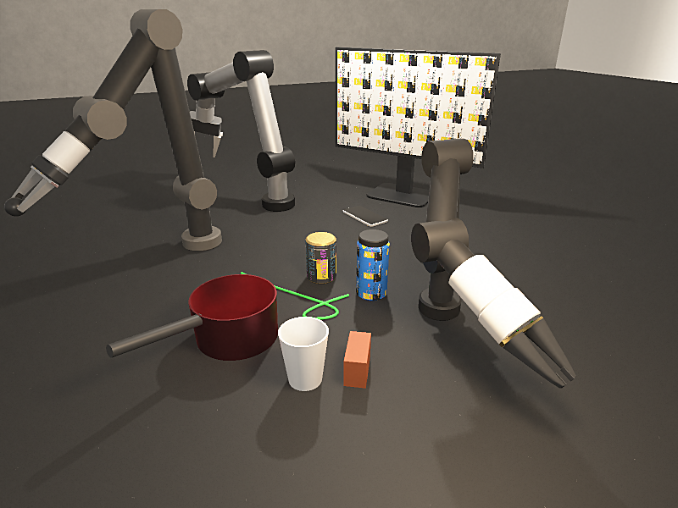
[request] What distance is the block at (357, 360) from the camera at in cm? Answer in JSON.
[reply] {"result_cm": 81.5}
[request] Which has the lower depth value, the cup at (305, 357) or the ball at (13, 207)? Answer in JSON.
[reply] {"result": "cup"}
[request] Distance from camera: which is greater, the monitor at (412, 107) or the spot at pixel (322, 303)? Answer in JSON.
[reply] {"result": "monitor at (412, 107)"}
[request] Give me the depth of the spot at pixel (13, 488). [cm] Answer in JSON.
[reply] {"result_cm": 65.9}
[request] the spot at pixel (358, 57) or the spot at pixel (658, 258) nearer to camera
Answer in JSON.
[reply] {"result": "spot at pixel (658, 258)"}
